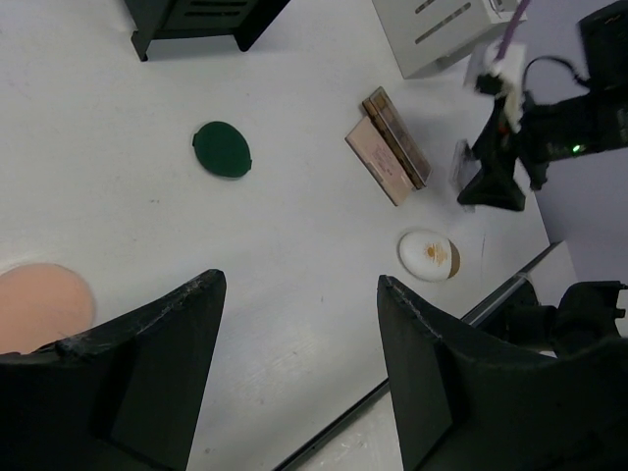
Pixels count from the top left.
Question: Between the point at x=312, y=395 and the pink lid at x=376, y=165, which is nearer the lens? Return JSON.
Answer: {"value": "point at x=312, y=395"}

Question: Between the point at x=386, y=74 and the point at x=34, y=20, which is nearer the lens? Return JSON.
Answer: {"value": "point at x=34, y=20"}

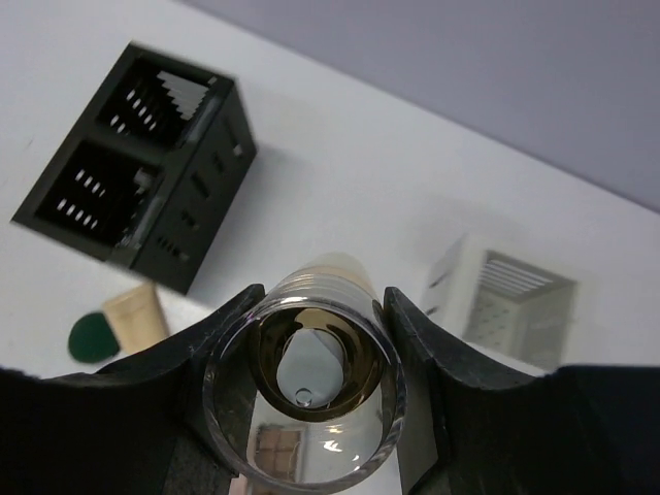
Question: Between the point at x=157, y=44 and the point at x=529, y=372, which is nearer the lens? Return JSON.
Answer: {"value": "point at x=529, y=372"}

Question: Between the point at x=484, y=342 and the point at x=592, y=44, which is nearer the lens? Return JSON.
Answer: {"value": "point at x=592, y=44"}

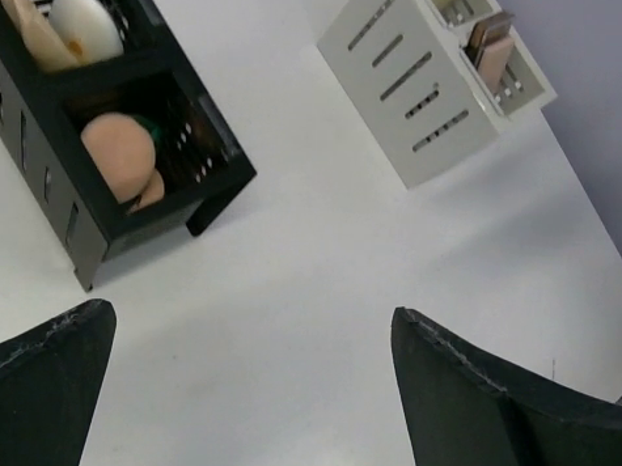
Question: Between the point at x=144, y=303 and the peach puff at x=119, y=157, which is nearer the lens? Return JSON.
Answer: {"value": "peach puff at x=119, y=157"}

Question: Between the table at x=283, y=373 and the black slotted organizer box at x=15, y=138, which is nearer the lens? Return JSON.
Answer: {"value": "black slotted organizer box"}

